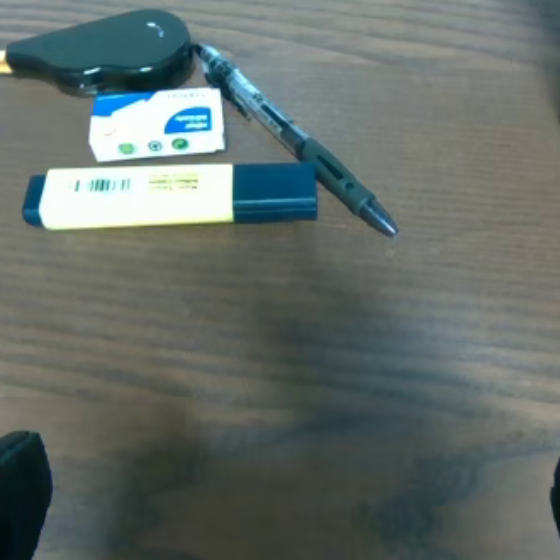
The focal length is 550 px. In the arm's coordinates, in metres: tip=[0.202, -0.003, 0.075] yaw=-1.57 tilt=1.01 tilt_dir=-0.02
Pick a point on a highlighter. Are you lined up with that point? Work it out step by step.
Highlighter: pixel (121, 197)
Where the gripper would land if lowered straight down: (285, 528)
Offset right in the picture ~ -0.067 m
Offset up in the picture ~ 0.115 m
Picture right, in the arm's axes = (cos(yaw), sin(yaw)) = (cos(-1.57), sin(-1.57)) = (0.001, -1.000)
Picture up, in the arm's axes = (-sin(yaw), cos(yaw)) = (1.000, 0.001)
Move = offset right * picture right + offset up * picture up = -0.067 * (0.001, -1.000) + 0.115 * (1.000, 0.001) = (0.115, 0.067) m
Target = tip + move = (0.202, -0.003) + (0.115, 0.067) = (0.317, 0.064) m
Length of the move = sqrt(0.115**2 + 0.067**2) = 0.133 m
Lined up (within 0.02 m)? 0.133 >= 0.02, so no
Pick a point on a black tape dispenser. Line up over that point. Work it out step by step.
Black tape dispenser: pixel (121, 53)
Where the gripper would land if lowered straight down: (285, 528)
Offset right in the picture ~ -0.080 m
Offset up in the picture ~ 0.196 m
Picture right, in the arm's axes = (cos(yaw), sin(yaw)) = (cos(-1.57), sin(-1.57)) = (0.001, -1.000)
Picture up, in the arm's axes = (-sin(yaw), cos(yaw)) = (1.000, 0.001)
Move = offset right * picture right + offset up * picture up = -0.080 * (0.001, -1.000) + 0.196 * (1.000, 0.001) = (0.196, 0.080) m
Target = tip + move = (0.202, -0.003) + (0.196, 0.080) = (0.398, 0.077) m
Length of the move = sqrt(0.196**2 + 0.080**2) = 0.212 m
Lined up already (within 0.02 m)? 0.212 >= 0.02, so no
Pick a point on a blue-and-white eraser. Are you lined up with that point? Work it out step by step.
Blue-and-white eraser: pixel (148, 124)
Where the gripper would land if lowered straight down: (285, 528)
Offset right in the picture ~ -0.061 m
Offset up in the picture ~ 0.153 m
Picture right, in the arm's axes = (cos(yaw), sin(yaw)) = (cos(-1.57), sin(-1.57)) = (0.001, -1.000)
Picture up, in the arm's axes = (-sin(yaw), cos(yaw)) = (1.000, 0.001)
Move = offset right * picture right + offset up * picture up = -0.061 * (0.001, -1.000) + 0.153 * (1.000, 0.001) = (0.153, 0.061) m
Target = tip + move = (0.202, -0.003) + (0.153, 0.061) = (0.355, 0.058) m
Length of the move = sqrt(0.153**2 + 0.061**2) = 0.165 m
Lined up (within 0.02 m)? 0.165 >= 0.02, so no
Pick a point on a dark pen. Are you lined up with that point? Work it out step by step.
Dark pen: pixel (228, 78)
Where the gripper would land if lowered straight down: (285, 528)
Offset right in the picture ~ -0.031 m
Offset up in the picture ~ 0.191 m
Picture right, in the arm's axes = (cos(yaw), sin(yaw)) = (cos(-1.57), sin(-1.57)) = (0.001, -1.000)
Picture up, in the arm's axes = (-sin(yaw), cos(yaw)) = (1.000, 0.001)
Move = offset right * picture right + offset up * picture up = -0.031 * (0.001, -1.000) + 0.191 * (1.000, 0.001) = (0.191, 0.031) m
Target = tip + move = (0.202, -0.003) + (0.191, 0.031) = (0.393, 0.028) m
Length of the move = sqrt(0.191**2 + 0.031**2) = 0.193 m
Lined up (within 0.02 m)? 0.193 >= 0.02, so no
